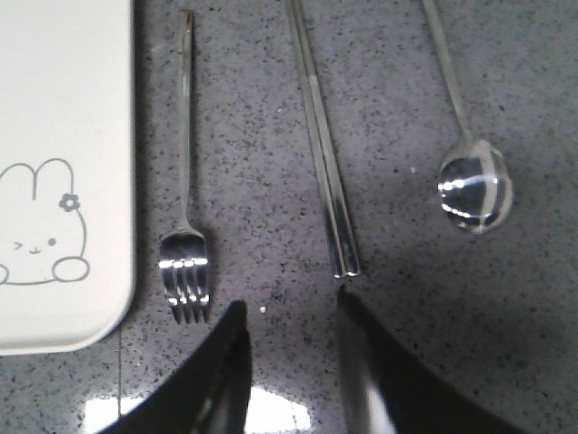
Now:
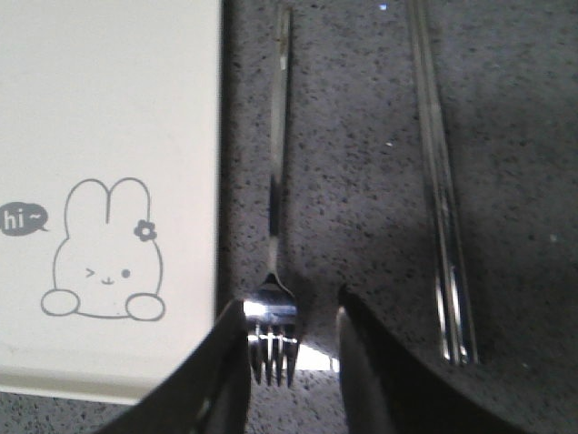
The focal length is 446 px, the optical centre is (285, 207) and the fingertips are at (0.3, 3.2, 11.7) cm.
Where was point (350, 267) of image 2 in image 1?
[253, 212]
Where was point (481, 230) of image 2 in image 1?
[357, 170]
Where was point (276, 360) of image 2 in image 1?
[193, 300]
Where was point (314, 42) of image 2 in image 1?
[213, 36]
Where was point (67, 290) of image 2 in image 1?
out of view
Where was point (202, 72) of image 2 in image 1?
[118, 66]
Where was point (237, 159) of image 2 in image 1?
[152, 134]
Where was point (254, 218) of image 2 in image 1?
[168, 182]
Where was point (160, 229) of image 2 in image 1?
[83, 200]
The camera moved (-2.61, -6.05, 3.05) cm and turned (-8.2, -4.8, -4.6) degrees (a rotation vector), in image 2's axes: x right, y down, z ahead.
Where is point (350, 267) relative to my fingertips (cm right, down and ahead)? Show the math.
Same point in image 1: (253, 212)
Lens distortion: small
Without the rotation = (253, 212) rotated by (8.2, 4.8, 4.6) degrees = (293, 147)
Shift in y = 147 - 267 = -120 px
Pixels from centre = 147 - 207 = -60 px
Depth = (focal length * move down - pixels from centre * move ahead) / shift = (446 * (-6.05) - (-60) * 3.05) / (-120) = (-2698.3 - (-183)) / (-120) = -2515.3 / (-120) = 21.0 cm
Right of the camera = (x - centre x) * depth / focal length = (350 - 285) * 21.0 / 446 = 3.1 cm
Down from the camera = (y - centre y) * depth / focal length = (267 - 207) * 21.0 / 446 = 2.8 cm
From the fingertips = (right, down, depth) - fingertips = (3.1, 2.8, 21.0) - (0.3, 3.2, 11.7) = (2.8, -0.4, 9.3) cm
Would closing now pinch that exact spot? no
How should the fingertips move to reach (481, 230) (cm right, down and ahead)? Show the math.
Same point in image 1: (357, 170)
Lens distortion: small
Without the rotation = (357, 170) rotated by (8.2, 4.8, 4.6) degrees = (403, 111)
Shift in y = 111 - 230 = -119 px
Pixels from centre = 111 - 207 = -96 px
Depth = (focal length * move down - pixels from centre * move ahead) / shift = (446 * (-6.05) - (-96) * 3.05) / (-119) = (-2698.3 - (-292.8)) / (-119) = -2405.5 / (-119) = 20.2 cm
Right of the camera = (x - centre x) * depth / focal length = (481 - 285) * 20.2 / 446 = 8.9 cm
Down from the camera = (y - centre y) * depth / focal length = (230 - 207) * 20.2 / 446 = 1.0 cm
From the fingertips = (right, down, depth) - fingertips = (8.9, 1.0, 20.2) - (0.3, 3.2, 11.7) = (8.6, -2.2, 8.5) cm
Would closing now pinch that exact spot? no
